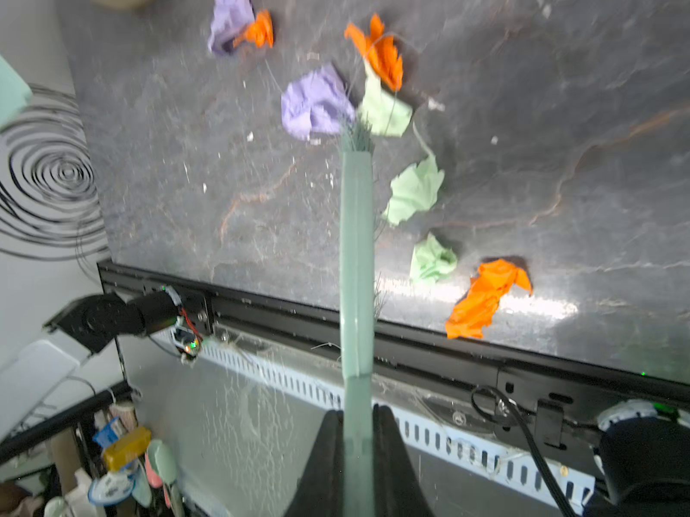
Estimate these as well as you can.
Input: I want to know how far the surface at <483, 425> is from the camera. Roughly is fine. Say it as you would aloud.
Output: Twenty-six centimetres
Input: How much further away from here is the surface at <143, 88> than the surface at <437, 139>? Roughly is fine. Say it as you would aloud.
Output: Twenty-one centimetres
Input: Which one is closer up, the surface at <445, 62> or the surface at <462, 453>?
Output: The surface at <445, 62>
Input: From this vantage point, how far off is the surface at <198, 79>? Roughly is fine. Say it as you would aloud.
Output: Thirty-eight centimetres
